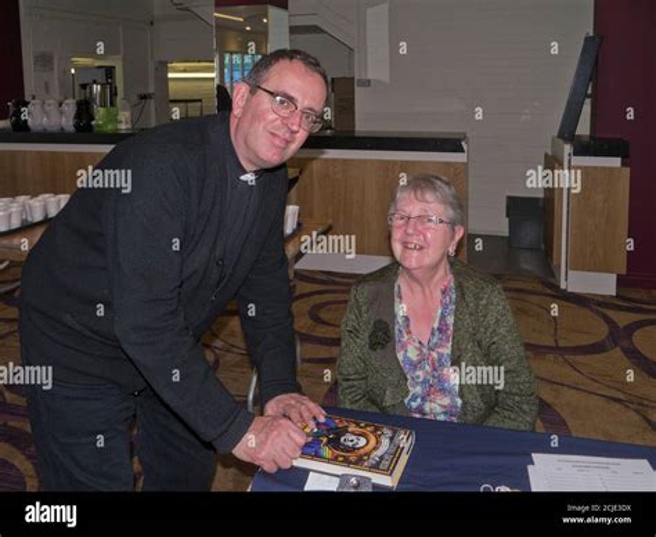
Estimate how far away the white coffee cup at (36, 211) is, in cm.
350.4
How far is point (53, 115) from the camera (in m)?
6.426
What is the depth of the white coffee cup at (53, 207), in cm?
358.3
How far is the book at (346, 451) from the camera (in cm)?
148.1
